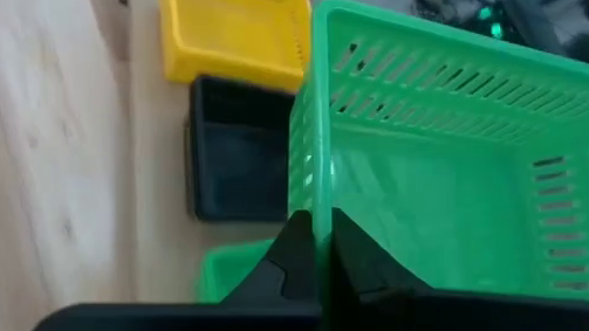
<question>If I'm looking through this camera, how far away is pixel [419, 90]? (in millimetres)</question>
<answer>166 millimeters.</answer>
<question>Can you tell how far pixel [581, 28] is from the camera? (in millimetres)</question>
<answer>2760 millimeters.</answer>
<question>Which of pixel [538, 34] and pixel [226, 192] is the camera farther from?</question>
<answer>Pixel [538, 34].</answer>
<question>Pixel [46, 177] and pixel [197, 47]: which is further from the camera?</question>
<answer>Pixel [197, 47].</answer>
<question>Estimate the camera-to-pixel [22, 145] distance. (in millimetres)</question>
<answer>294 millimeters.</answer>
